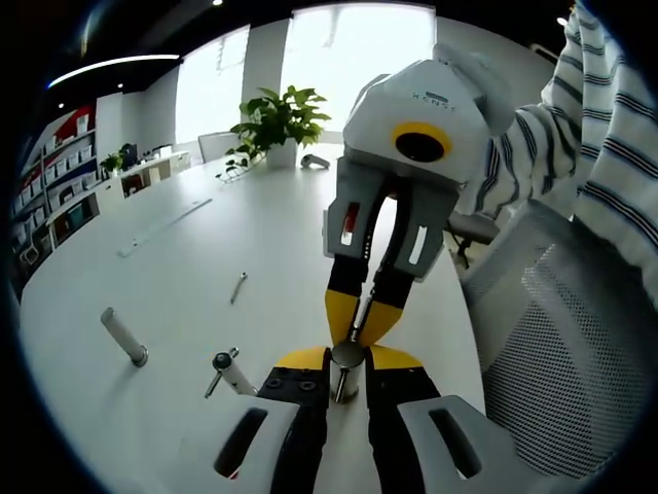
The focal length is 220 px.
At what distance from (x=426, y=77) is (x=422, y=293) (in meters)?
0.24

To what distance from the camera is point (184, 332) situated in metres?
0.17

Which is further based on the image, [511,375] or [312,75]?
[312,75]

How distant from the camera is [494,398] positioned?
150 mm

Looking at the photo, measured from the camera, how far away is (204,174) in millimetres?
763

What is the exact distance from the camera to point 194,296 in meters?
0.22

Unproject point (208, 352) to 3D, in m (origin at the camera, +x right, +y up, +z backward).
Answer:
(-0.128, -0.095, -0.162)

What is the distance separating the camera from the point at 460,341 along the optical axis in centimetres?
19.6

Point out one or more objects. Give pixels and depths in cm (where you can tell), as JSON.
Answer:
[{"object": "cotter pin", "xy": [360, 309]}, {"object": "upright metal pin", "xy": [346, 381], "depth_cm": 12.4}]

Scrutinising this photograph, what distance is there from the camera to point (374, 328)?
13.0 cm

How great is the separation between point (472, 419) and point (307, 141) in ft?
3.18

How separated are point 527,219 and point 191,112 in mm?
4308

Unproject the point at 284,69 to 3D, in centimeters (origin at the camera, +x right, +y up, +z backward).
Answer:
(-72.3, 222.0, -188.9)

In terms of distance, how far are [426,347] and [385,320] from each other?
98mm

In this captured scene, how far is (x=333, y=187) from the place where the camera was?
60.9 centimetres

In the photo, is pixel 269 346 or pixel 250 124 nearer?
pixel 269 346

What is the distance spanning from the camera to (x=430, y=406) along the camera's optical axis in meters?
0.05
